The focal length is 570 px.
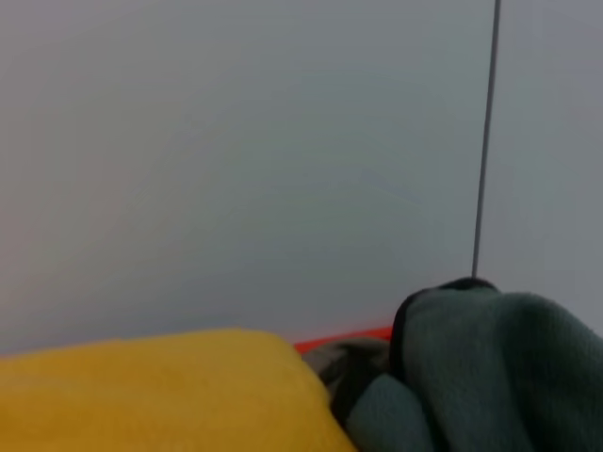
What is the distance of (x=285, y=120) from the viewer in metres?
0.425

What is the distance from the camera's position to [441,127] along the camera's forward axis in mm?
468

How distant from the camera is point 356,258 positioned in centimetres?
48.0

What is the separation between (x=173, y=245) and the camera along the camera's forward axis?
0.427 metres

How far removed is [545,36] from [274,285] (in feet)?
0.981

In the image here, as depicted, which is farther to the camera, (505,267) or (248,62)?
(505,267)

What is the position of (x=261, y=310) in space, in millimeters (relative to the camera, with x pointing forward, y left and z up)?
(466, 27, -66)

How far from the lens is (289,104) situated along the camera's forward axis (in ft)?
1.386

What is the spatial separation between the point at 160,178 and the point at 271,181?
0.082 m

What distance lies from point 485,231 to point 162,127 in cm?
29.4

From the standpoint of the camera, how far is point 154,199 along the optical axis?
41.2 centimetres

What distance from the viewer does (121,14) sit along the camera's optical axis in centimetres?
37.0

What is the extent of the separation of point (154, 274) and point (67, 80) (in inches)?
5.82

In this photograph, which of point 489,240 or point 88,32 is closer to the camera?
point 88,32

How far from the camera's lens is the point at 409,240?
0.491 metres

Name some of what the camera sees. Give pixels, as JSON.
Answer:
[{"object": "towel", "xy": [490, 378]}, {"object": "yellow cloth", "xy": [161, 396]}]

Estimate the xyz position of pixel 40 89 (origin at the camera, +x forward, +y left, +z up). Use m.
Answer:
(0.369, 0.162, 0.089)
